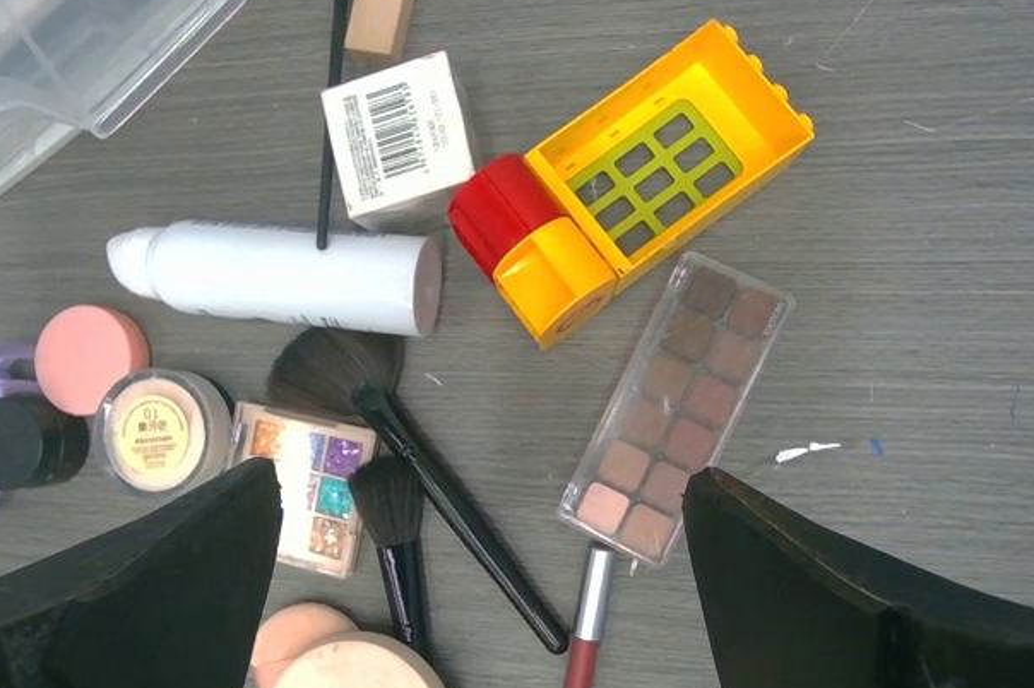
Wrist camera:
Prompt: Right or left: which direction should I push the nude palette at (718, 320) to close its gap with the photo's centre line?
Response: left

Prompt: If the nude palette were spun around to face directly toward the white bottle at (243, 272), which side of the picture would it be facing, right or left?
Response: left

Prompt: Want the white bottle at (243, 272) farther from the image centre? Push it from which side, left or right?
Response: right

